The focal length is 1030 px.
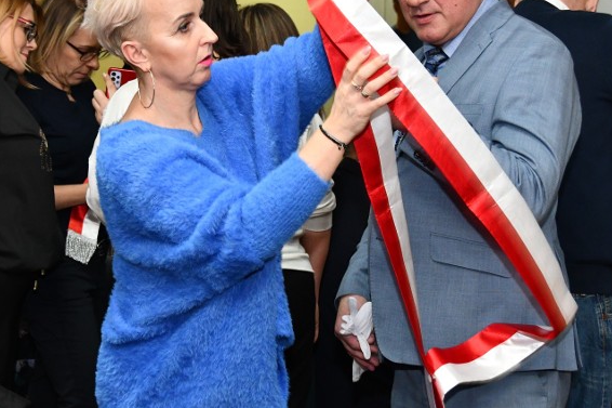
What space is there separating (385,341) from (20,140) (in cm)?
137

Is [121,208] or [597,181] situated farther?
[597,181]

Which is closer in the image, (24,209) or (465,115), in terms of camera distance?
(465,115)

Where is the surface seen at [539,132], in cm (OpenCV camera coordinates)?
(44, -14, 198)

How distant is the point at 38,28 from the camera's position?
333cm

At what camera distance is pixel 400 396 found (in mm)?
2384

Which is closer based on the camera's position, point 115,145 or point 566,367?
point 115,145

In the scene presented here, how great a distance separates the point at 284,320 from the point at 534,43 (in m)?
0.74

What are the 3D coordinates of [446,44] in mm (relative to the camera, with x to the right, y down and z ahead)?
(300, -341, 2219)

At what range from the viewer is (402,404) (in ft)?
7.80

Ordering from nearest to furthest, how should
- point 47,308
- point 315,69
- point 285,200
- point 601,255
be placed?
point 285,200, point 315,69, point 601,255, point 47,308

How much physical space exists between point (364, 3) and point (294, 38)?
0.77ft

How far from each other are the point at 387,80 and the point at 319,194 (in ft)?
0.79

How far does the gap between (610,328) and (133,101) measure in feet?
4.71

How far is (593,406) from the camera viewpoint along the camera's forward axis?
274 centimetres

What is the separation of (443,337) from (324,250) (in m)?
1.03

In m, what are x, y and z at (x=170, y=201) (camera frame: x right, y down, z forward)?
(-0.23, 0.00, 1.74)

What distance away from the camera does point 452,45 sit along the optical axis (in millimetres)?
2208

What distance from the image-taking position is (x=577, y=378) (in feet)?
9.04

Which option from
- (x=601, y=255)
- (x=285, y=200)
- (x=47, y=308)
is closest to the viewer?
(x=285, y=200)

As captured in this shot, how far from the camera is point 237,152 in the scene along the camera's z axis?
2.00 metres

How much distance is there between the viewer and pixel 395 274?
215 cm

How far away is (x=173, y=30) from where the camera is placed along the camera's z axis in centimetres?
192
